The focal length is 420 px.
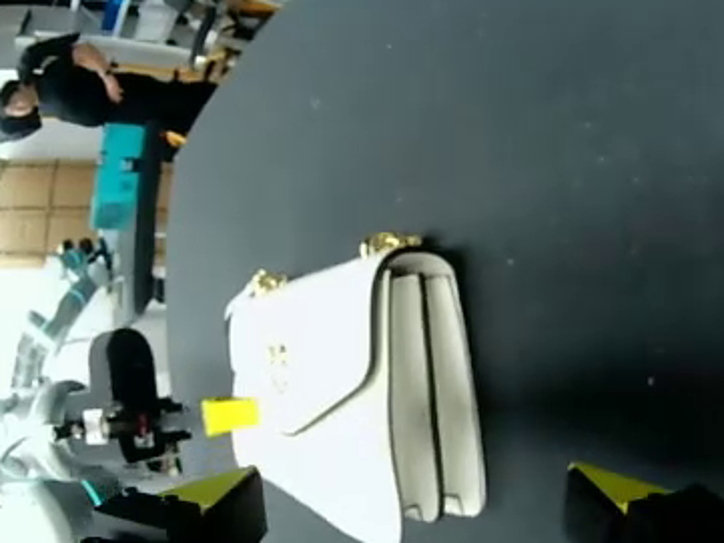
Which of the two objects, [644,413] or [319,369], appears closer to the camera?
[644,413]

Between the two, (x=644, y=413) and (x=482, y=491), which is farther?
(x=482, y=491)

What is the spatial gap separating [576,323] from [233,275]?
1.243 feet

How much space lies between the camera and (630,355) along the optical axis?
5.29 inches

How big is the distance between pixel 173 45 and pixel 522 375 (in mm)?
3829

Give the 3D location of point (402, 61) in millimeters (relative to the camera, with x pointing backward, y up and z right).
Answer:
(-252, 138, 22)

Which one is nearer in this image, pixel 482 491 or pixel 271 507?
pixel 482 491

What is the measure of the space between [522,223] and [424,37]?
0.473 ft

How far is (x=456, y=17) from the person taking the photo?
21.6 centimetres

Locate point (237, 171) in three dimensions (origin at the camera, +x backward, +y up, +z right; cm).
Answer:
(-47.3, 11.8, -14.6)

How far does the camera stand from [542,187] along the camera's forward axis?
17.1cm

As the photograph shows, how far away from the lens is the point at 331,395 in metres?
0.192

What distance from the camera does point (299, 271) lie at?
334mm

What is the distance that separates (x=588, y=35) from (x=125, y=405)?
15.28 inches

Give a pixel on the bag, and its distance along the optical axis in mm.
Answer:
[349, 387], 181 mm

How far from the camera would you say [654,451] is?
0.121m

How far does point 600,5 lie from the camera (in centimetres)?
14.5

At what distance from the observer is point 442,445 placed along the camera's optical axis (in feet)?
0.601
